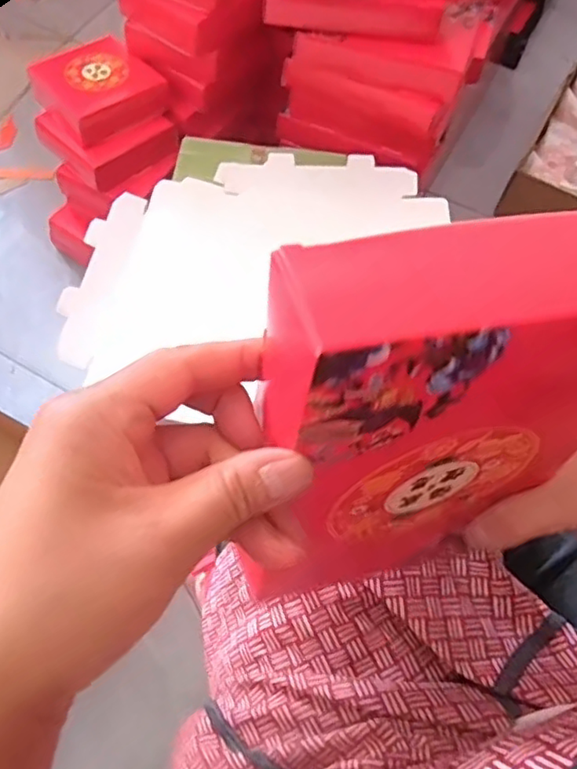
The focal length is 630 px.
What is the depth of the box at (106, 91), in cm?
80.5
